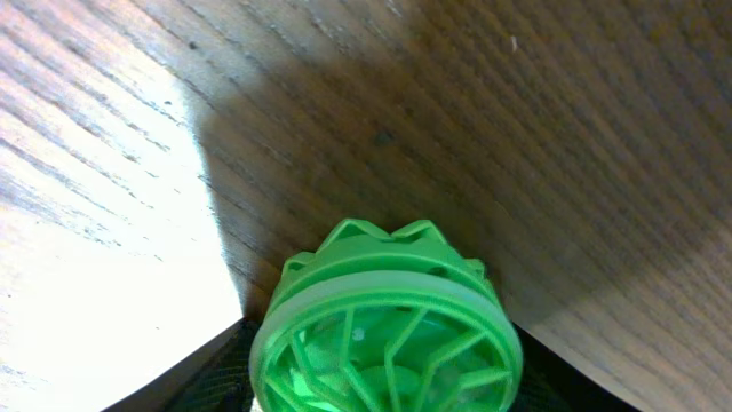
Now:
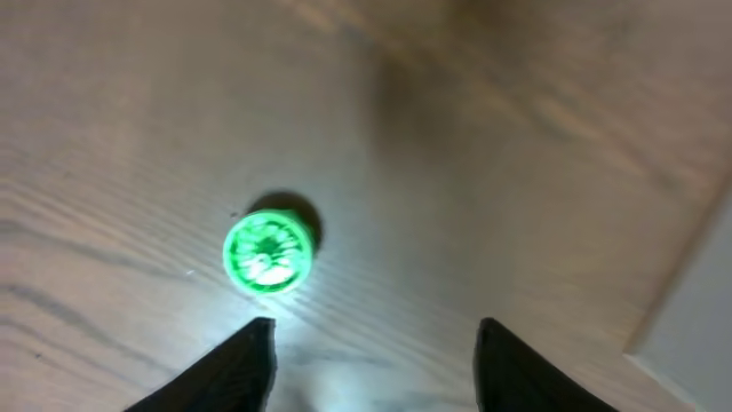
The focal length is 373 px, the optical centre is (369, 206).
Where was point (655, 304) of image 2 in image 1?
out of view
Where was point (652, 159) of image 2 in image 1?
out of view
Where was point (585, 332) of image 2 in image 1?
out of view
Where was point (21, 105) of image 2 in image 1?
out of view
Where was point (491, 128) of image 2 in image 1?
out of view
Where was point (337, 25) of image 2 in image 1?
out of view
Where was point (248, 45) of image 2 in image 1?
out of view
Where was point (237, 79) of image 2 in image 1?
out of view
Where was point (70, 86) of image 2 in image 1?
out of view
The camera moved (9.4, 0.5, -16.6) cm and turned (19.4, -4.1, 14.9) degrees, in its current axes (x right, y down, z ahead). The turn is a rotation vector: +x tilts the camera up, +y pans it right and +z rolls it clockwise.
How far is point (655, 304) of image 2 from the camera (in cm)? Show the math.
Match in image 1: out of view, so can't triangulate
Depth ≈ 25.4 cm
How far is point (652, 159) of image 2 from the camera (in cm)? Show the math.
Match in image 1: out of view, so can't triangulate
Depth ≈ 23.8 cm
